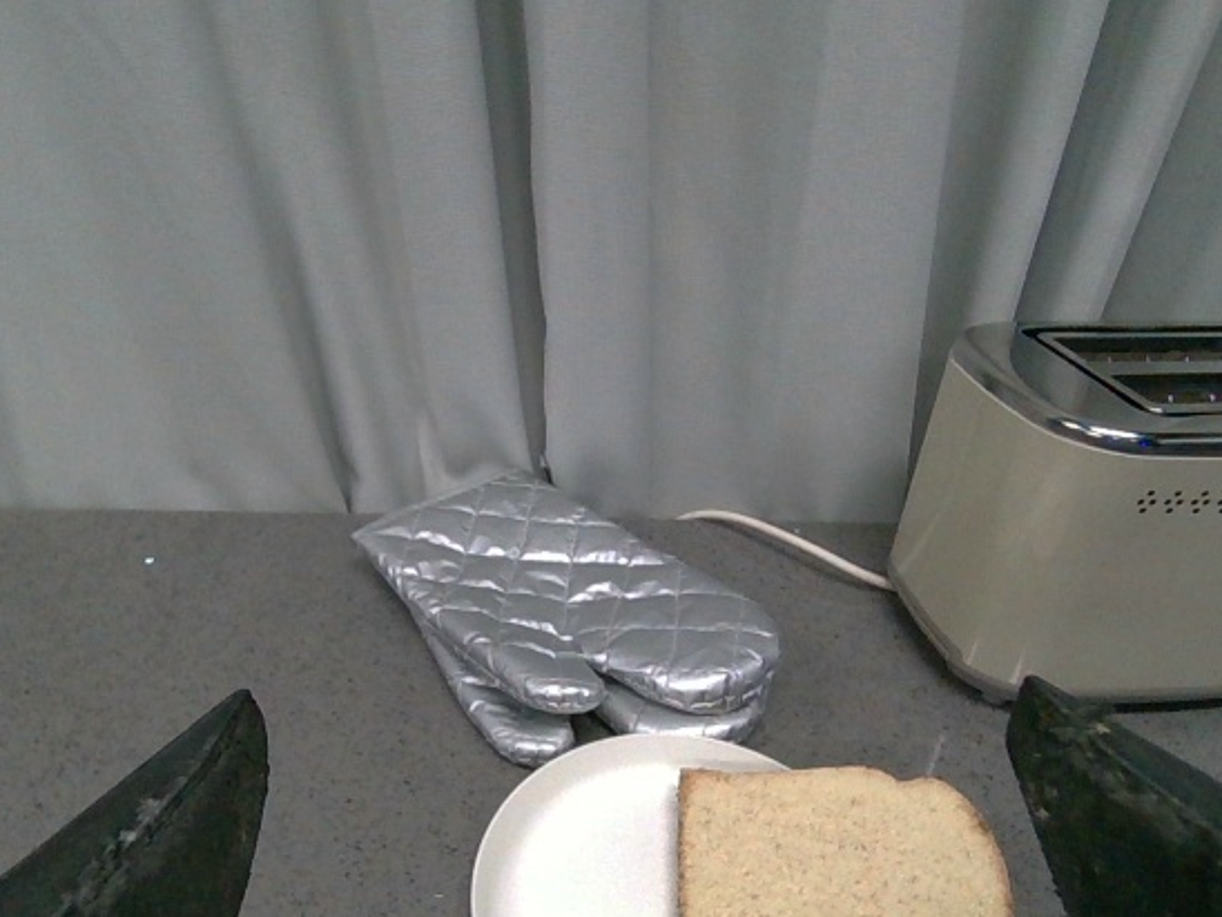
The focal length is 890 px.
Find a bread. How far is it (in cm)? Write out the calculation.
Position in the image: (848, 880)
Endpoints: (678, 885), (1006, 880)
Size in pixels = √((1006 − 678)² + (885 − 880)²) = 328 px
Real size ≈ 14.2 cm
Depth = focal length × real size ÷ size in pixels = 890 × 14.2 ÷ 328 = 38.5 cm
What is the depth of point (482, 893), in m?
0.393
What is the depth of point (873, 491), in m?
0.667
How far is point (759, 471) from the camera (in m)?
0.668
